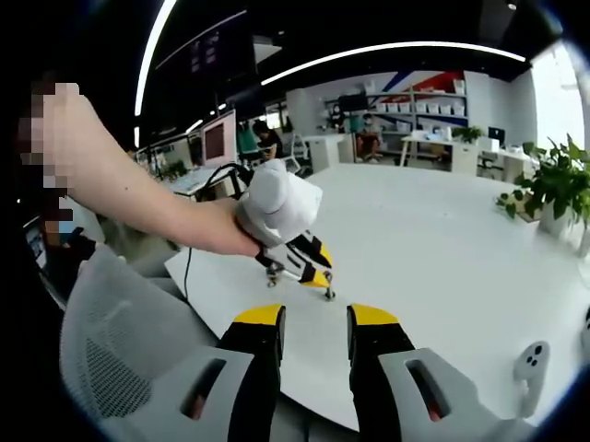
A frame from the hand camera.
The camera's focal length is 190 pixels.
Depth estimate for the short threaded stud at <329, 293>, please.
Answer: ~0.330 m
Which has the larger depth value, the surface at <400, 216> or the surface at <372, 87>?
Answer: The surface at <372, 87>
From the camera, how far is the surface at <462, 295>?
Answer: ~0.259 m
